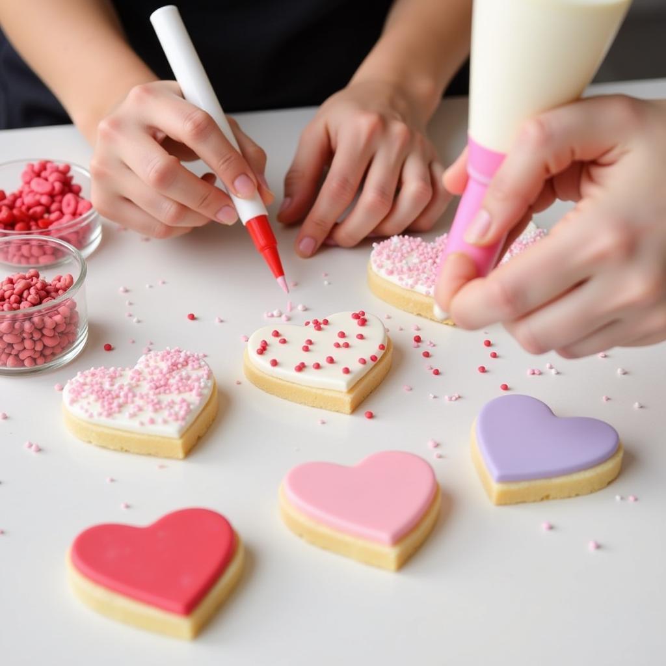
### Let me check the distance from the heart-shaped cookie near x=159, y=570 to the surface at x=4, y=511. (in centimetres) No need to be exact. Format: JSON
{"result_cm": 7}

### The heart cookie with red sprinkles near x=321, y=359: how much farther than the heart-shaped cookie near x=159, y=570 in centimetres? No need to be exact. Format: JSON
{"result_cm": 8}

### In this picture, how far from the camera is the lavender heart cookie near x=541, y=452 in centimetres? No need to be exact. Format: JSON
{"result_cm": 51}

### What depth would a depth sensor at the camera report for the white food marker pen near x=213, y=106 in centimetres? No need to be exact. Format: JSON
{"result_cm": 59}

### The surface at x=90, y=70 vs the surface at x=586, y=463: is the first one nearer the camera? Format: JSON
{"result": false}

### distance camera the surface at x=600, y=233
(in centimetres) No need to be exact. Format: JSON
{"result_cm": 45}

